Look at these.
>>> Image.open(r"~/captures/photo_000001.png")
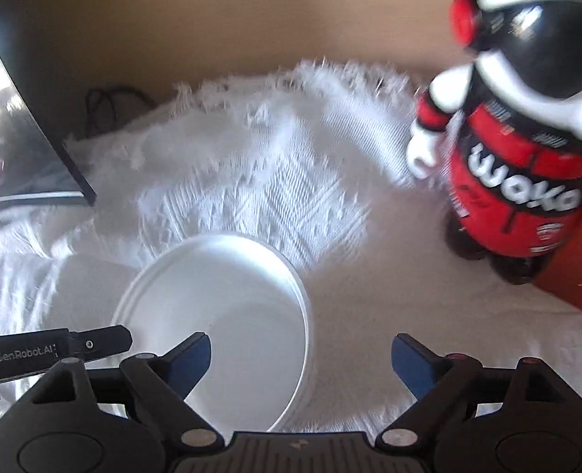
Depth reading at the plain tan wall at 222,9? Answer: 23.6 cm.
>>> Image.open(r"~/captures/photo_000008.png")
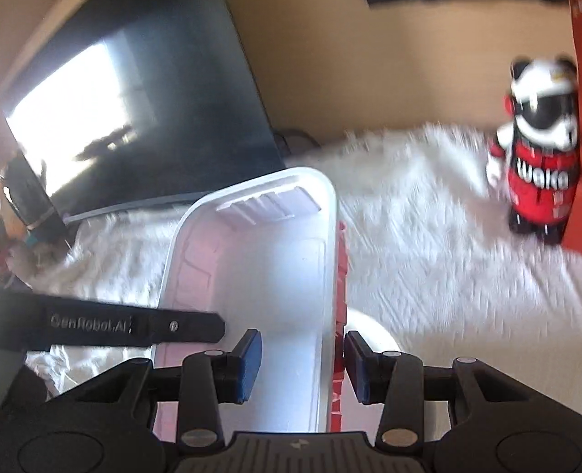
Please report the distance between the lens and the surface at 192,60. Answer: 39.0 cm.
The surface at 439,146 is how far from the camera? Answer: 44.5 cm.
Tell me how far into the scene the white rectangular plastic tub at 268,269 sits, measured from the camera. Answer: 19.0 cm.
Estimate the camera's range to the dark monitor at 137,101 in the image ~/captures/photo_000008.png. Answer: 47.1 cm.
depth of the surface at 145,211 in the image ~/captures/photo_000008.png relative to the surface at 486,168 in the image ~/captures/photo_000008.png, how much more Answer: 24.4 cm.
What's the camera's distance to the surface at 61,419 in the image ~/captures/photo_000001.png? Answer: 5.1 cm.
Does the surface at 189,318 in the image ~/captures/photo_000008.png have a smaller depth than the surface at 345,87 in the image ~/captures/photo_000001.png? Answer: Yes.
